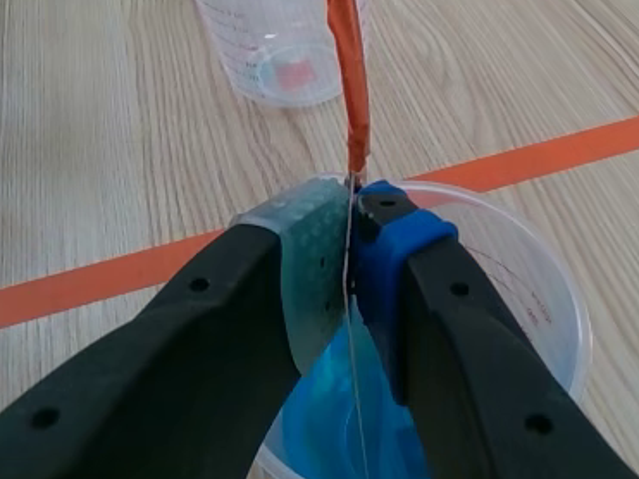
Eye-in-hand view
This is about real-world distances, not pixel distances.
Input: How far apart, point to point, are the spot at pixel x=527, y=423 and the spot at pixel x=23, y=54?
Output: About 41 centimetres apart.
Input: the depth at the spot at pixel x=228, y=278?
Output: I'd estimate 9 centimetres.
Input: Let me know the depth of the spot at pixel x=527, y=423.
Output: 7 centimetres or so.
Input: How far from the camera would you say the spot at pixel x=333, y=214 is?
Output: Approximately 12 centimetres.
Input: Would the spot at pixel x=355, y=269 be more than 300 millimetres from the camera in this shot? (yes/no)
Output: No.
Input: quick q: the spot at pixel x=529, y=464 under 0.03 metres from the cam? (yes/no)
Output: No.
